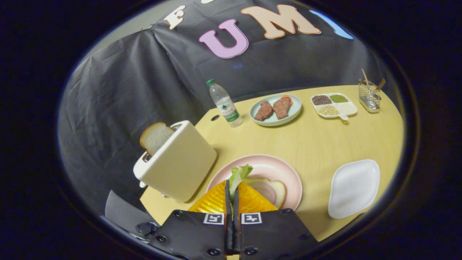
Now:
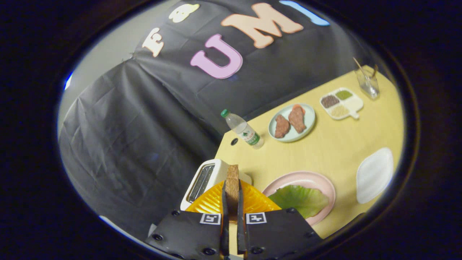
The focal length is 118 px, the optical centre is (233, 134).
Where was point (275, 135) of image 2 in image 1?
[255, 117]
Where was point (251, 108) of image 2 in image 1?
[242, 91]
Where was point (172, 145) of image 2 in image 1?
[154, 111]
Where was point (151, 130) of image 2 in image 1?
[140, 93]
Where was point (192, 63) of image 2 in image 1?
[200, 39]
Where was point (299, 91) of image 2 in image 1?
[295, 87]
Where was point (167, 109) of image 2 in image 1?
[162, 75]
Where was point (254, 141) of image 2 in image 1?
[232, 117]
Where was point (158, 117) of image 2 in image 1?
[151, 81]
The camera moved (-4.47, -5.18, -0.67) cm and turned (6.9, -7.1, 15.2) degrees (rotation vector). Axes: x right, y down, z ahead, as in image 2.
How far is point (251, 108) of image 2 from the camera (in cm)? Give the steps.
In image 1: (242, 91)
Lens distortion: too large to triangulate
Estimated depth ≈ 79.0 cm
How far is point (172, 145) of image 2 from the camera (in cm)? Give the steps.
In image 1: (154, 111)
Lens distortion: too large to triangulate
Estimated depth ≈ 74.2 cm
